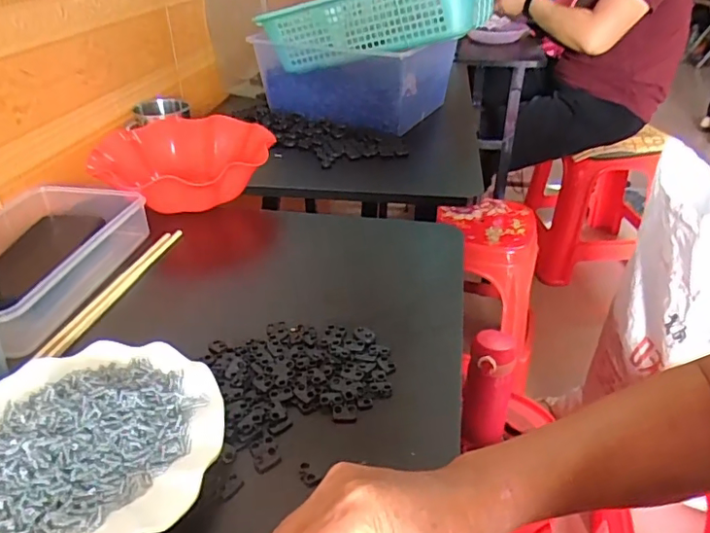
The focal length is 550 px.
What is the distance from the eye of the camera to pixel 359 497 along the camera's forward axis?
0.868 feet

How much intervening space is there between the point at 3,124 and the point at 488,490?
62.5 centimetres

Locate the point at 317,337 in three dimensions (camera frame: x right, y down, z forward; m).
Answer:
(-0.033, 0.061, 0.475)

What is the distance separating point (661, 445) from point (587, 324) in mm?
1459

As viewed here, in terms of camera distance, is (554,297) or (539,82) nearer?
(539,82)

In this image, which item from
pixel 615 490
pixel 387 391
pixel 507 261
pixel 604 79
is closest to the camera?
pixel 615 490

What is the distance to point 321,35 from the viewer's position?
2.811ft

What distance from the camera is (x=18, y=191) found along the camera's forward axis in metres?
0.632

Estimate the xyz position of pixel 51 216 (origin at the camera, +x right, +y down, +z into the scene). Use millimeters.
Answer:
(-371, -61, 666)

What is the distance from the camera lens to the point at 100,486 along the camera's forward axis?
0.346 m

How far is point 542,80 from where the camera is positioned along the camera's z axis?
1.610m

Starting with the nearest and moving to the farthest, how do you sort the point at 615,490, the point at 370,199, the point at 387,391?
the point at 615,490
the point at 387,391
the point at 370,199

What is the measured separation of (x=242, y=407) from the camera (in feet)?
1.336

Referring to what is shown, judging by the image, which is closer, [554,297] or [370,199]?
[370,199]

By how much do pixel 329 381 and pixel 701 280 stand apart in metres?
0.658

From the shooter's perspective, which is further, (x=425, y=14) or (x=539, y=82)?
(x=539, y=82)

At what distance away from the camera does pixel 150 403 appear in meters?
0.392

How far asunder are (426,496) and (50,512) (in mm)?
225

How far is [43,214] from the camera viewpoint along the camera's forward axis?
661 mm

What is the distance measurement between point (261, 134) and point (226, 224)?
0.145m

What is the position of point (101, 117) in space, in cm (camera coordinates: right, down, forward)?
(-36.3, -21.4, 77.8)

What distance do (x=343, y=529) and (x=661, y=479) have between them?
0.215m

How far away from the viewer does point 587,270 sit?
180.6 centimetres
